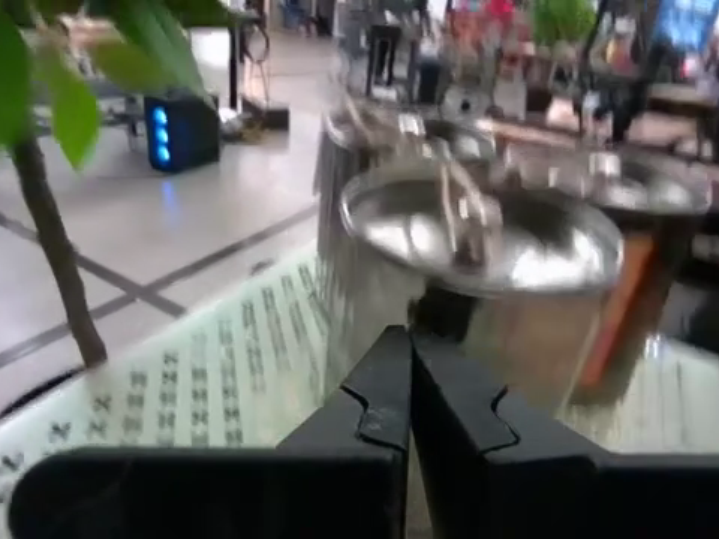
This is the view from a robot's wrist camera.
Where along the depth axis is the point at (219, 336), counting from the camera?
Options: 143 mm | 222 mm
222 mm
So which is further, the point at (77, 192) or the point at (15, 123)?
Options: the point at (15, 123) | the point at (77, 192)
the point at (77, 192)
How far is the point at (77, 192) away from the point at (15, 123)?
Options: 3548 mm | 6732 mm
3548 mm
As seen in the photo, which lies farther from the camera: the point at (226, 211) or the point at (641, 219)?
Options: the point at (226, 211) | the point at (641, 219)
the point at (226, 211)
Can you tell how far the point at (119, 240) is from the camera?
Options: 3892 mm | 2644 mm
2644 mm
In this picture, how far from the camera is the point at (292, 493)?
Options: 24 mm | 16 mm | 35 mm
35 mm
